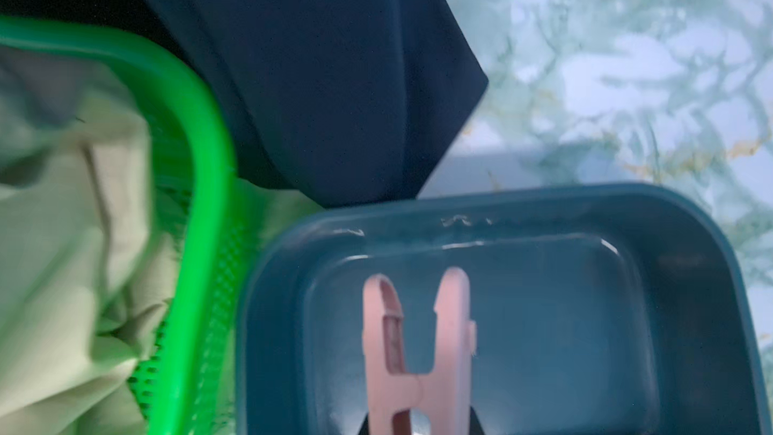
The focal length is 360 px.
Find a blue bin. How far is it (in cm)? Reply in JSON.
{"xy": [695, 354], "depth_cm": 20.9}
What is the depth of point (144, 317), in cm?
20.6
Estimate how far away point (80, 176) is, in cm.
15.7
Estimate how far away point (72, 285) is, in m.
0.154
